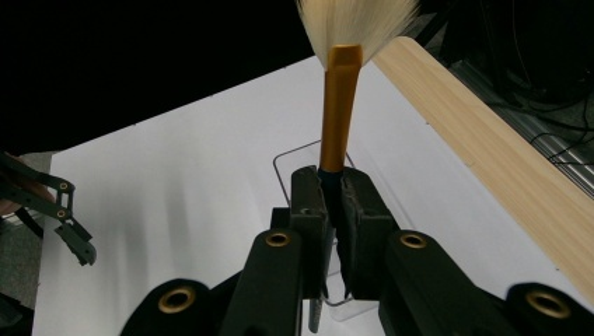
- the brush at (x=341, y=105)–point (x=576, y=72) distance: 146 centimetres
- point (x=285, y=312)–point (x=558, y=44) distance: 148 centimetres
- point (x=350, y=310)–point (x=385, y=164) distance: 17 centimetres
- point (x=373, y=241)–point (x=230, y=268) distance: 28 centimetres
